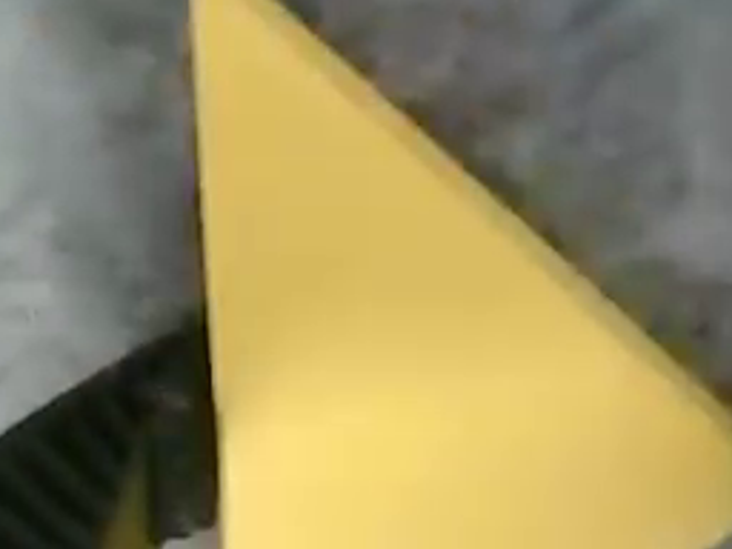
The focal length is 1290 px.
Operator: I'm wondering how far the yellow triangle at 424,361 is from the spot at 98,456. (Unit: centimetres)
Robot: 2.8
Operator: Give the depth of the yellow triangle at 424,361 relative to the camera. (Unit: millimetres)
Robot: 105
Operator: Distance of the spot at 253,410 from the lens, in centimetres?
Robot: 10.7
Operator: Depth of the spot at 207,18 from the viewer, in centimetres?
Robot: 9.2
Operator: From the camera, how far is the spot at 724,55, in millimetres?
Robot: 97
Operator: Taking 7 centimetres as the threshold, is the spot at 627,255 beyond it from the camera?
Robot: yes
